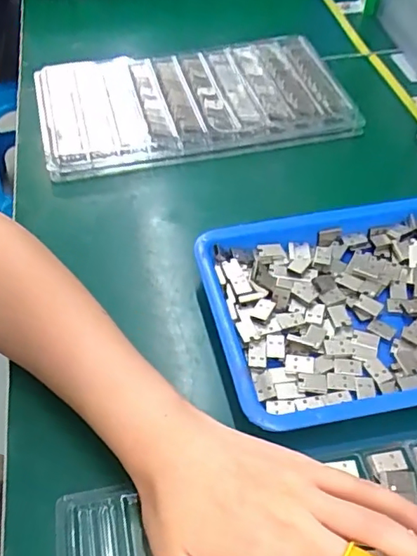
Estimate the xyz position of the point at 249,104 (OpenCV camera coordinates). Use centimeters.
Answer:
(3.9, -16.6, 57.0)

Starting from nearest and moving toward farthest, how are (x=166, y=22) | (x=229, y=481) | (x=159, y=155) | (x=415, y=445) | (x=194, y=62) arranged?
(x=229, y=481), (x=415, y=445), (x=159, y=155), (x=194, y=62), (x=166, y=22)

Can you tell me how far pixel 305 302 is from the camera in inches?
15.13

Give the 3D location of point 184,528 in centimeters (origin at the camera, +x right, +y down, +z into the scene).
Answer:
(-1.1, 12.0, 24.4)

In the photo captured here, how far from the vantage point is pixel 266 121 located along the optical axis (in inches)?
21.85

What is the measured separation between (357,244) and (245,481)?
238mm

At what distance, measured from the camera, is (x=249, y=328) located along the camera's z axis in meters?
0.37

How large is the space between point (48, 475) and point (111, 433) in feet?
0.19

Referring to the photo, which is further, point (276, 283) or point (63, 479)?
point (276, 283)

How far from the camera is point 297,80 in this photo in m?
0.59

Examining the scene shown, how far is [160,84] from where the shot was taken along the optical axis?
58.5cm

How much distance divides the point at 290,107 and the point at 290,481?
405 millimetres

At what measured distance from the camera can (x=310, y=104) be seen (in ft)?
1.84

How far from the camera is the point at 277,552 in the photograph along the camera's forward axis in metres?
0.23

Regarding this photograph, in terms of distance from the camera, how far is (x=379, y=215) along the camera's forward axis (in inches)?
17.28

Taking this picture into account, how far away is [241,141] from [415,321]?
0.25 meters

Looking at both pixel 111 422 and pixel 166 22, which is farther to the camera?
pixel 166 22

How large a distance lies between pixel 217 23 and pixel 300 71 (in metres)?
0.27

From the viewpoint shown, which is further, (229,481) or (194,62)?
(194,62)

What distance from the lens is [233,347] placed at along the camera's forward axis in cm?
34.9

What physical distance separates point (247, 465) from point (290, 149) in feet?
1.17

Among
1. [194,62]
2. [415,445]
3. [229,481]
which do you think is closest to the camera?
[229,481]

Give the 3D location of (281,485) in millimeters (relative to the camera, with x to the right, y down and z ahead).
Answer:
(35, 101, 252)
